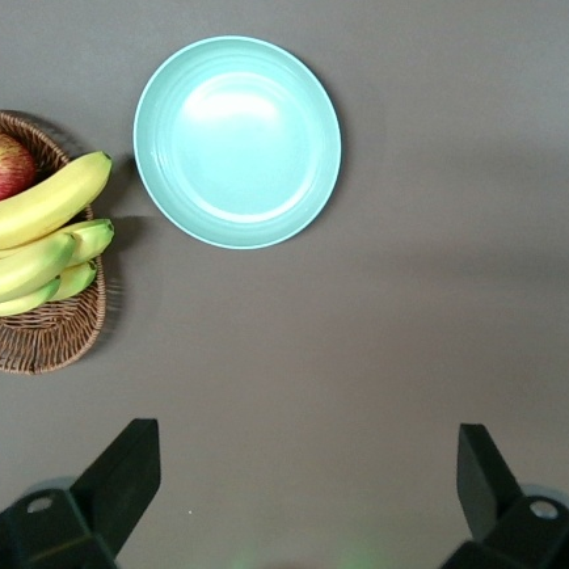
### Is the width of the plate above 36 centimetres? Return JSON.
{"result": false}

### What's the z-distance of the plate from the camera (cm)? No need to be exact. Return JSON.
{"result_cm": 49}

